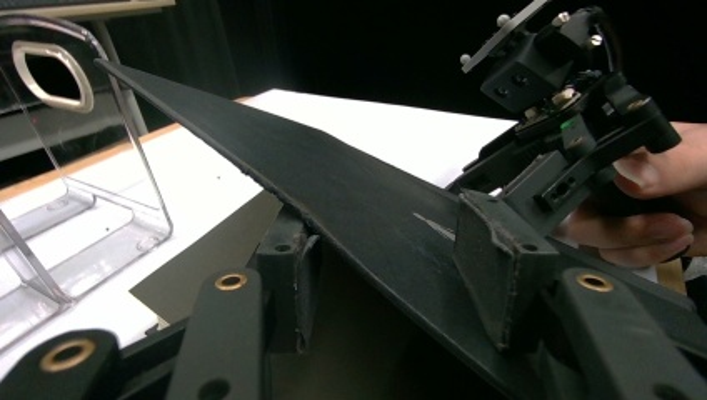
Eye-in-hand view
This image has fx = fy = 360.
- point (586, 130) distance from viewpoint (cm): 15.8
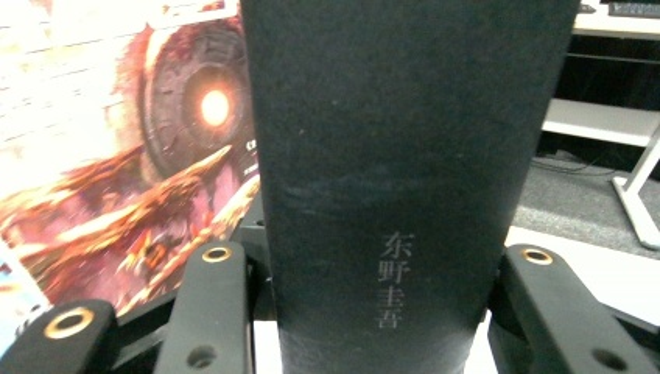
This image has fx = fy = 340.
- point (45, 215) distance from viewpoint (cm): 14.0
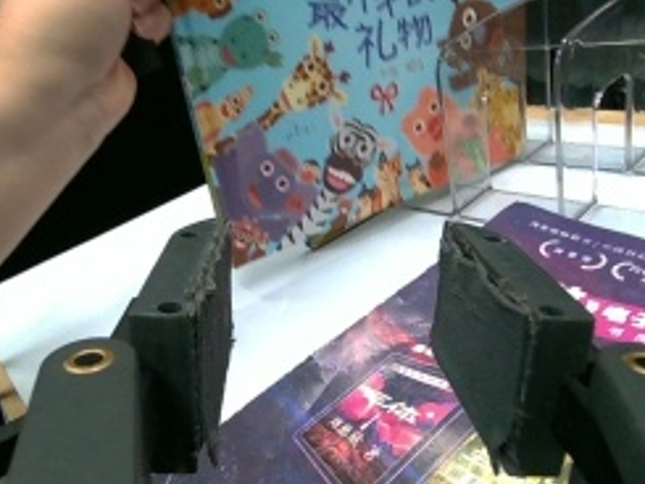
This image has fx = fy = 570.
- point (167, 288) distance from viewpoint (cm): 8.0
